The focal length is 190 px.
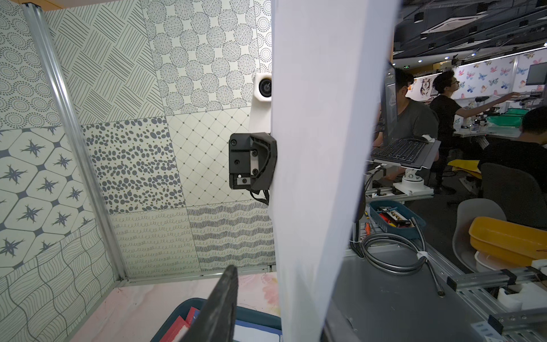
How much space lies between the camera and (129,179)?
0.748m

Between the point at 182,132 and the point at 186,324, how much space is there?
1.894 ft

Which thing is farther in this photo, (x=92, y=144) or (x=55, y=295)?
(x=92, y=144)

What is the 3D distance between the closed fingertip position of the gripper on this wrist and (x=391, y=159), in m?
0.690

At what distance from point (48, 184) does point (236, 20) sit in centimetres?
77.2

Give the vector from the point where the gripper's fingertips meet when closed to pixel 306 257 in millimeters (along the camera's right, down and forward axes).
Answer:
(14, -18, -23)

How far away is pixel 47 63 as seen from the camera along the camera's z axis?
61.8 centimetres

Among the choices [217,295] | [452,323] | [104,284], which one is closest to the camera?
[217,295]

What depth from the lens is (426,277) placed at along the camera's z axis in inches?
25.75

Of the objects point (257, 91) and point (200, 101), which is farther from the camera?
point (200, 101)

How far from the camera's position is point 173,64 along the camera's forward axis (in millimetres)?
645

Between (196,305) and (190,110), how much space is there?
0.600m

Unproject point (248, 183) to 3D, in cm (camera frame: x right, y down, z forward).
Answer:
(-2.7, 2.1, 24.6)

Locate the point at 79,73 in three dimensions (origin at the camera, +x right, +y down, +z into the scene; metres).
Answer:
(-0.646, -0.297, 0.651)

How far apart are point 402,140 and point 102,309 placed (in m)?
1.304

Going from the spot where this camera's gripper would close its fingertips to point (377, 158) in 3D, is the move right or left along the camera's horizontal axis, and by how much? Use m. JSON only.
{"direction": "right", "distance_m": 0.368}

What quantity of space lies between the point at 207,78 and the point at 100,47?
0.357 meters

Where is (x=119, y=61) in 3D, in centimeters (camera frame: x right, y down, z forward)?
(-50.4, -32.8, 64.3)

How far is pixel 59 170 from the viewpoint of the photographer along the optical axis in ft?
2.109

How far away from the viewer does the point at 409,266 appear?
67.0 cm

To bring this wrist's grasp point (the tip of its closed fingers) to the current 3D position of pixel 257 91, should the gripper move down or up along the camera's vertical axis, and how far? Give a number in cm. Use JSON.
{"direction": "up", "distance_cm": 13.7}

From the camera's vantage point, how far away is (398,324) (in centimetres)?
53.2

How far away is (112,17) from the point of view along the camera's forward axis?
61.0 cm

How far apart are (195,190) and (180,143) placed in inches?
7.00

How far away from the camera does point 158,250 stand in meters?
0.830

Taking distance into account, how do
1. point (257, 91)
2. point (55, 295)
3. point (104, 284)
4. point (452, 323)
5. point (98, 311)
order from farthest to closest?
point (104, 284) → point (98, 311) → point (55, 295) → point (452, 323) → point (257, 91)

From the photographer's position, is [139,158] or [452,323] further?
[139,158]
